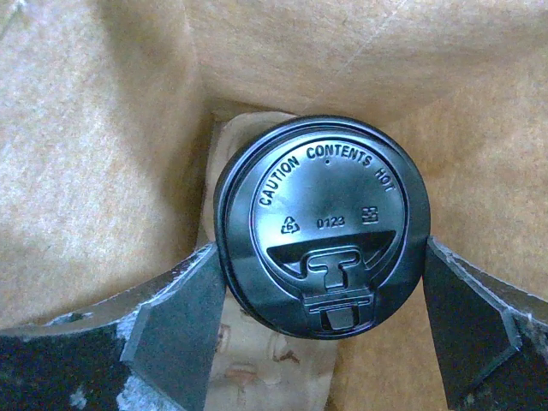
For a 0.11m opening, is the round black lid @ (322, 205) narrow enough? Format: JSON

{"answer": true}

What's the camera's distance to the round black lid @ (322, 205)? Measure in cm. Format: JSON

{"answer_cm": 11.5}

